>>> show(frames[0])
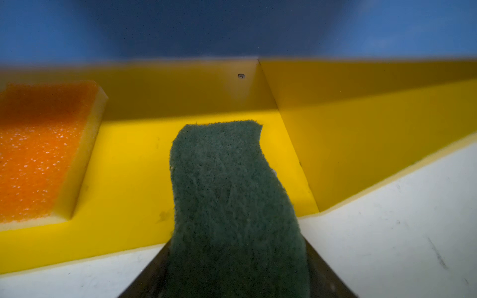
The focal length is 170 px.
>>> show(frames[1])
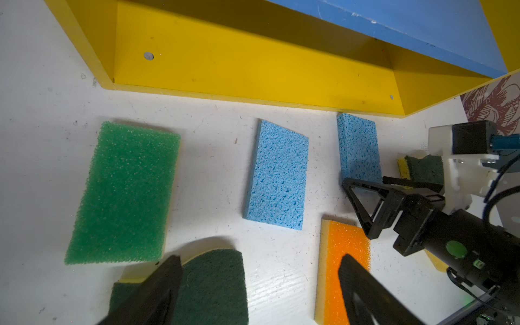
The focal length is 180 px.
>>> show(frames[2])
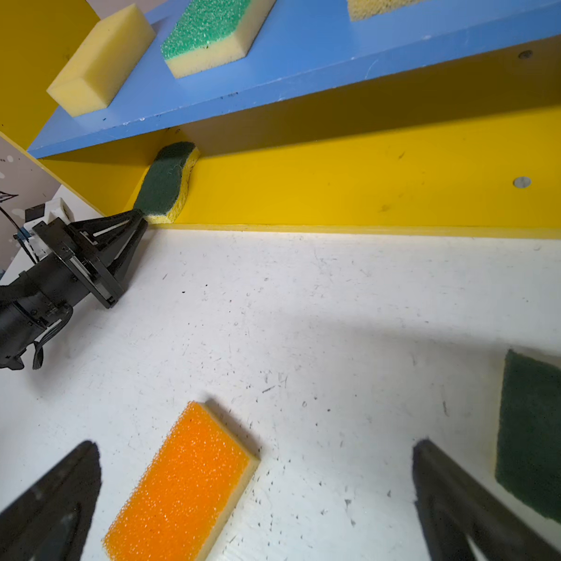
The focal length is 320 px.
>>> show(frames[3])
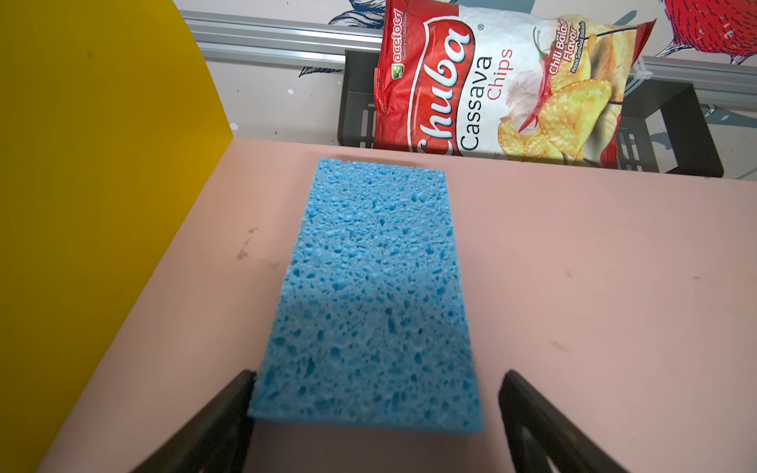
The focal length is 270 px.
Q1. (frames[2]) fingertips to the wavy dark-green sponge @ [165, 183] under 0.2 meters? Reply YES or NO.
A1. NO

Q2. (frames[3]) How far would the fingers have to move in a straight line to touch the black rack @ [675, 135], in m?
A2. around 0.445 meters

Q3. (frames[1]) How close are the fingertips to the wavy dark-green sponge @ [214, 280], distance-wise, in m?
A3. around 0.104 meters

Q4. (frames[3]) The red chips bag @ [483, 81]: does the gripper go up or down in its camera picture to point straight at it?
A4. up

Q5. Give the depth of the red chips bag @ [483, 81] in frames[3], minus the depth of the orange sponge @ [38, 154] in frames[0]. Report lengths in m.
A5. 0.150 meters

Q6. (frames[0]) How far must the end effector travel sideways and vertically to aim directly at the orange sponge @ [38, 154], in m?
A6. left: 0.133 meters; up: 0.031 meters

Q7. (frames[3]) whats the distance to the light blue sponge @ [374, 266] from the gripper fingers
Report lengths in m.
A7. around 0.043 meters

